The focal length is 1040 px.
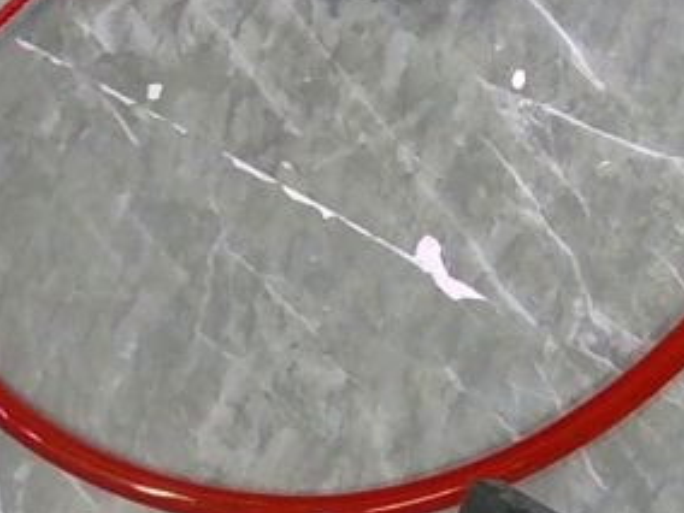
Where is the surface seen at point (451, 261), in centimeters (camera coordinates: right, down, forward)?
(4.0, 0.3, 40.6)

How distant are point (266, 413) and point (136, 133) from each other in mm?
123

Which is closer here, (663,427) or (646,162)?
(663,427)

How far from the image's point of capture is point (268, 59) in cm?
42.5

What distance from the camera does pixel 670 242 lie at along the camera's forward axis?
0.414 metres

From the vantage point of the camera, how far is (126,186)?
0.406 m

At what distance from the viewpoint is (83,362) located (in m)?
0.385

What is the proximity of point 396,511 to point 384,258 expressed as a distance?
96mm

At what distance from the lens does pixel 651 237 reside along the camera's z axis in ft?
1.358

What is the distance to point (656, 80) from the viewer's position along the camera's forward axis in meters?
0.432

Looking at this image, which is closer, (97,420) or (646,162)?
(97,420)

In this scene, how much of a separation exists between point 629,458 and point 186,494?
162mm

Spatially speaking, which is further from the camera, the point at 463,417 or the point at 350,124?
the point at 350,124

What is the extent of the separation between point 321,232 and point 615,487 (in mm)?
143

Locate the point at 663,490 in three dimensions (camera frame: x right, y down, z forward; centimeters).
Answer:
(11.5, 8.5, 38.7)

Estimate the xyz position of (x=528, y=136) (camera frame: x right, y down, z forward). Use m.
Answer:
(0.070, -0.045, 0.422)

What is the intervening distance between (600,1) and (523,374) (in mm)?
154

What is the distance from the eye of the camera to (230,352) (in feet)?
1.280

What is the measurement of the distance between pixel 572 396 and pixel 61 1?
0.255m

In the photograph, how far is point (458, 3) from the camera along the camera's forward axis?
43.7 cm

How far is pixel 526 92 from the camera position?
1.402 ft
